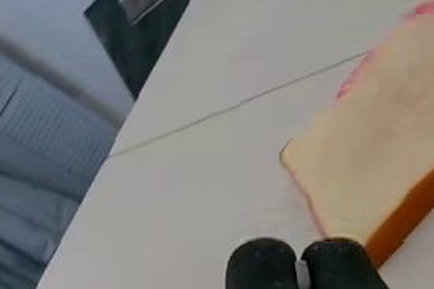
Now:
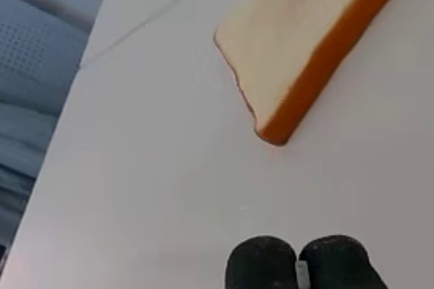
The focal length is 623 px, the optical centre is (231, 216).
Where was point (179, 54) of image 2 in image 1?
[231, 164]
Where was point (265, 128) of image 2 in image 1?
hidden
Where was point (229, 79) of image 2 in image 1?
[294, 200]
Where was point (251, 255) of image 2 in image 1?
on the gripper
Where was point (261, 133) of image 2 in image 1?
hidden
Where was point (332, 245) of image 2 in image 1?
on the gripper
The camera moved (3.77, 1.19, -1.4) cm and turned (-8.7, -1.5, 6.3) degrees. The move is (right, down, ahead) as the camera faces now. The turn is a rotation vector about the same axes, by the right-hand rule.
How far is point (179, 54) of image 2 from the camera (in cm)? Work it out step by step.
Same point in image 1: (231, 164)
Lens distortion: small
Corrected for the turn = (231, 164) rotated by (8.7, 1.5, -6.3) degrees = (236, 66)
Shift in x = 236 - 179 = 57 px
Pixels from centre = 236 - 231 = 5 px
Depth = (focal length * move right - pixels from centre * move ahead) / shift = (623 * 3.77 - 5 * (-1.4)) / 57 = (2348.71 - (-7)) / 57 = 2355.71 / 57 = 41.3 cm
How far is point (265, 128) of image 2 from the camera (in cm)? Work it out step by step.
Same point in image 1: hidden, so can't triangulate
Depth: about 25.4 cm
